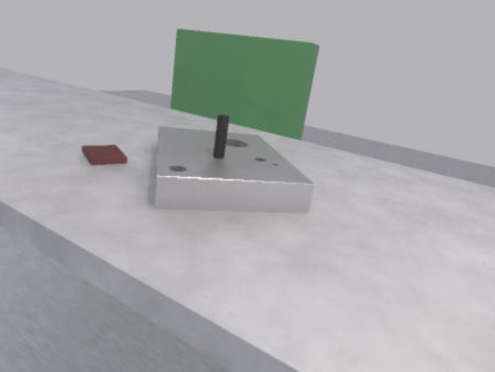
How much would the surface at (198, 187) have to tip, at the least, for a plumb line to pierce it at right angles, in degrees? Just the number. 90
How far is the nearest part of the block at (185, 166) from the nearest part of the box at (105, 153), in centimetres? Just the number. 3.7
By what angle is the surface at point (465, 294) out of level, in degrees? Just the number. 0
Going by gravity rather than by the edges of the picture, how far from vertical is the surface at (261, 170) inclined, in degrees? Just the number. 90
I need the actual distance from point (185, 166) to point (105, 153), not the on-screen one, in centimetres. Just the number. 14.6
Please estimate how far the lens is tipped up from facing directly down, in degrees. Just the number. 69
